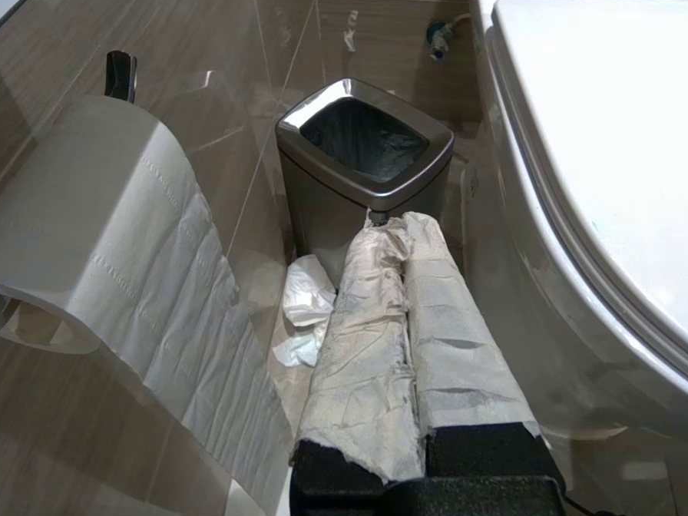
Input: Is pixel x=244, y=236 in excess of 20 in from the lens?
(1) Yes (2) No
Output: 1
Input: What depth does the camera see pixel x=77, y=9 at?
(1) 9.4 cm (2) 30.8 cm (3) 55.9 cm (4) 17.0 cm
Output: 2
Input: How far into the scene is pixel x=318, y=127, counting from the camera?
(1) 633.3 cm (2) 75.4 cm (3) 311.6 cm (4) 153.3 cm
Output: 2
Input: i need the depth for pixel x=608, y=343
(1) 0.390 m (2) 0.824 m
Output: 1
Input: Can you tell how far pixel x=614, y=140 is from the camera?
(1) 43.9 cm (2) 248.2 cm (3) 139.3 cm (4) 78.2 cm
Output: 1
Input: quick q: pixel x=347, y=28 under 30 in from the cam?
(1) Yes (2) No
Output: 2
